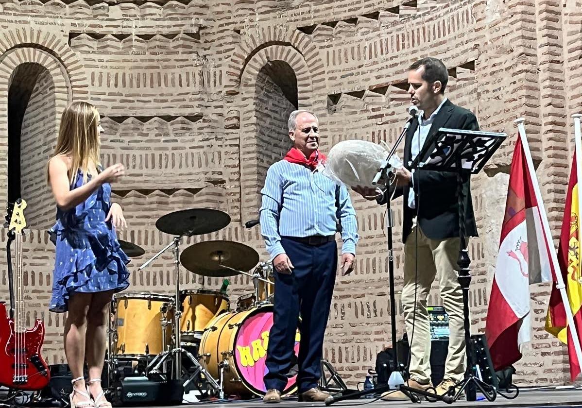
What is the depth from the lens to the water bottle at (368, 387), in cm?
910.9
